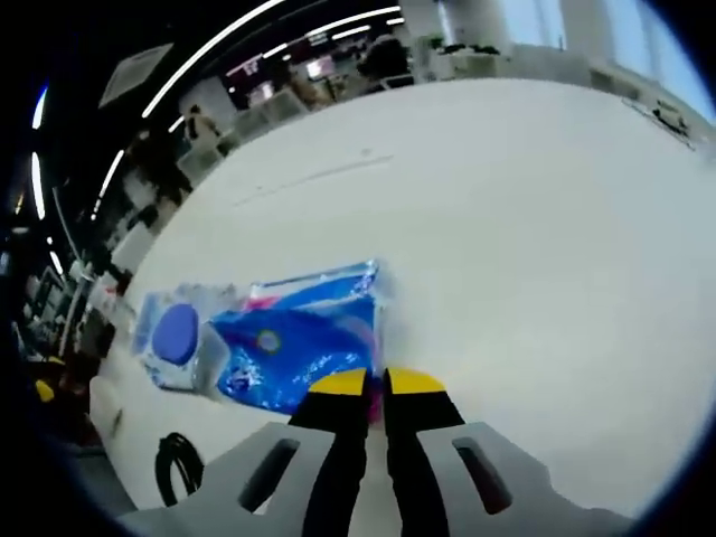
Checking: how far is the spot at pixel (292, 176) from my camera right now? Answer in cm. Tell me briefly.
The depth of the spot at pixel (292, 176) is 36.0 cm.
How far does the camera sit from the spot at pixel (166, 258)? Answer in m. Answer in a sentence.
Along the camera's viewing axis, the spot at pixel (166, 258) is 0.376 m out.
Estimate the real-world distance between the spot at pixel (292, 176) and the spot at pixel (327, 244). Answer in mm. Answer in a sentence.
In the real scene, the spot at pixel (292, 176) and the spot at pixel (327, 244) are separated by 210 mm, point to point.
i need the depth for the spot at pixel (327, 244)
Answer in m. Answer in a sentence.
Along the camera's viewing axis, the spot at pixel (327, 244) is 0.217 m out.
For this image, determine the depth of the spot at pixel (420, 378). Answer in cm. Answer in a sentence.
In this image, the depth of the spot at pixel (420, 378) is roughly 9.0 cm.
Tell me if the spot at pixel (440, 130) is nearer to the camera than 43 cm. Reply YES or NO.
YES
